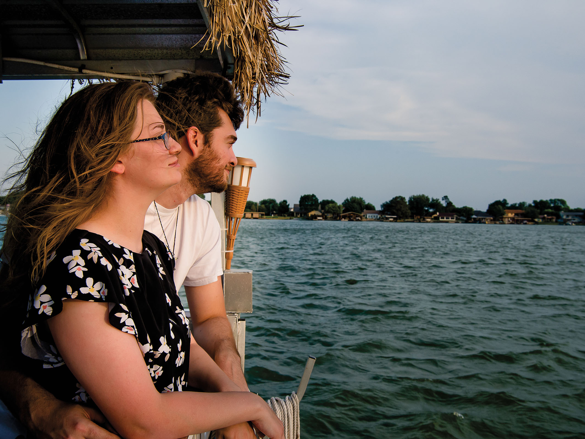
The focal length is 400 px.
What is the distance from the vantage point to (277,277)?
45.0 feet

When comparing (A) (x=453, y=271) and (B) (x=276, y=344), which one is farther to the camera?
(A) (x=453, y=271)

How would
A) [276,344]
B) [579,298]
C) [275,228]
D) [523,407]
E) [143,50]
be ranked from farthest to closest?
[275,228] > [579,298] > [276,344] > [523,407] > [143,50]

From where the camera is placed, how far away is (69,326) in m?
0.88

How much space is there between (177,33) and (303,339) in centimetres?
575

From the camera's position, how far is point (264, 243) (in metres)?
29.8

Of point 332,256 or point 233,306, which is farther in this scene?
point 332,256

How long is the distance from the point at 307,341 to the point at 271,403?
568 centimetres

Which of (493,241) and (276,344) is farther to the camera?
(493,241)

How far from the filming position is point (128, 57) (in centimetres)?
279

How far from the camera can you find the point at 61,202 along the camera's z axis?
107 cm

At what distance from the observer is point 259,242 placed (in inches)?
1203

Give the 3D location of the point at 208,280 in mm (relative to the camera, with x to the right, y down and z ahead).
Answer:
(-425, 308, 2019)

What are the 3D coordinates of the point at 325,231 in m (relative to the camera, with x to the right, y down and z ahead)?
(4.49, 1.68, 55.09)

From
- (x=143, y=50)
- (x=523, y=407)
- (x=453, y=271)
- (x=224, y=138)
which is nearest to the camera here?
(x=224, y=138)

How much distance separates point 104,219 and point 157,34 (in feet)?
6.33

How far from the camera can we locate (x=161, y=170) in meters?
1.15

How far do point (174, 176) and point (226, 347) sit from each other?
0.91 meters

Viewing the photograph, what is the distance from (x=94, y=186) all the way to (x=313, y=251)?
78.6ft

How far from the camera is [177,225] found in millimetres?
2036

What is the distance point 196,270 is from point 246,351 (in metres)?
4.71

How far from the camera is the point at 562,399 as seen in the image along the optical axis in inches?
209

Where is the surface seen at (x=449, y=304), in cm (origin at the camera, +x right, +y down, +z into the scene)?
(419, 228, 1072)
